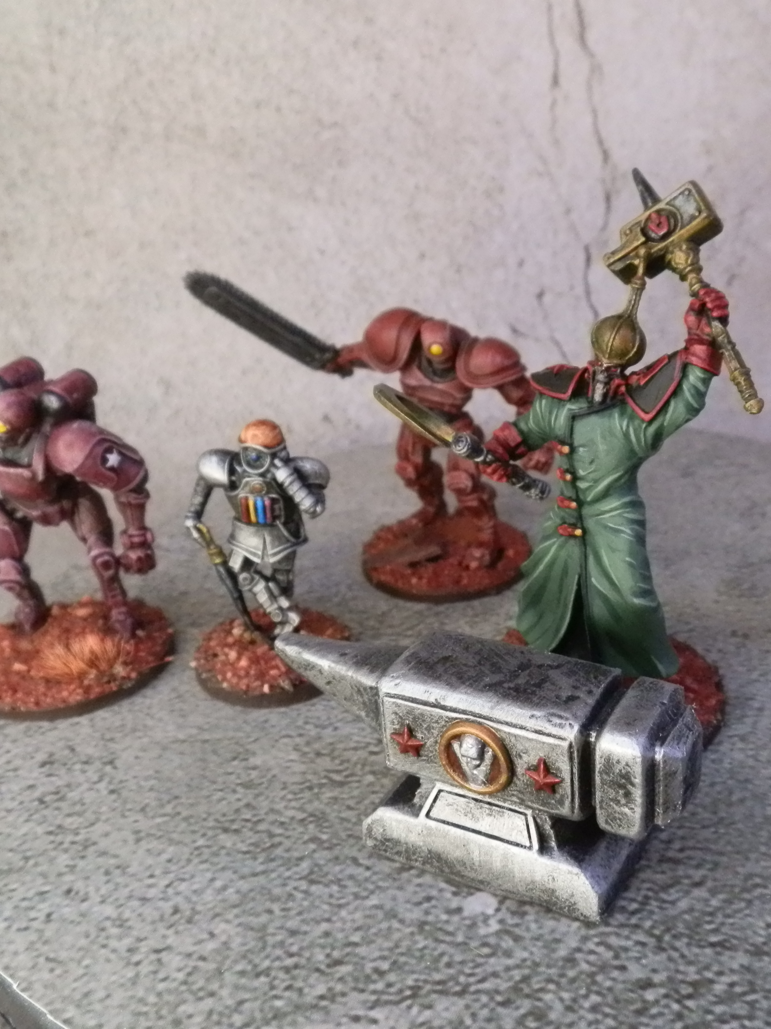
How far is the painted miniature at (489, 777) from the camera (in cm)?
13.5
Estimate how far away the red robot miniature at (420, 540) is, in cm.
19.4
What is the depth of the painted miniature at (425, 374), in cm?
19.4
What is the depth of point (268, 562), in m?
0.154
